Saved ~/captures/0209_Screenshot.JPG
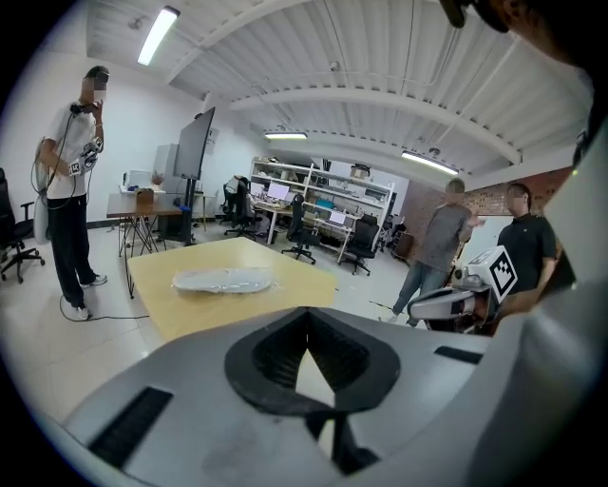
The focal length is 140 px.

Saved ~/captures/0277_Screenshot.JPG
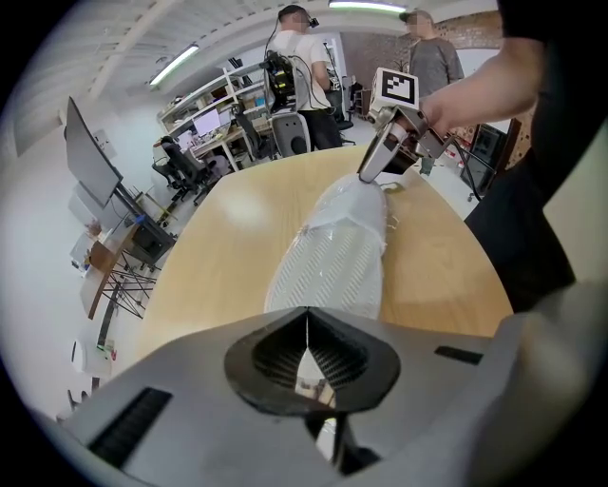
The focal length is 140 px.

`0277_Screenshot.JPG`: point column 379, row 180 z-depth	0.28 meters
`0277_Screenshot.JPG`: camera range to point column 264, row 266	0.20 meters
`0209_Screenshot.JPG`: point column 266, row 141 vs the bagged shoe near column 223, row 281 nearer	the bagged shoe near column 223, row 281
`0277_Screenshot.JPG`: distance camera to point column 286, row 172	0.38 meters
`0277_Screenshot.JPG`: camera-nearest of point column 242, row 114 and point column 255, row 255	point column 255, row 255
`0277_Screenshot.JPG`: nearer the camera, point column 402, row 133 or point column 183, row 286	point column 402, row 133
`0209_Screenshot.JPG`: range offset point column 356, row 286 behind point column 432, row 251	1.05 meters
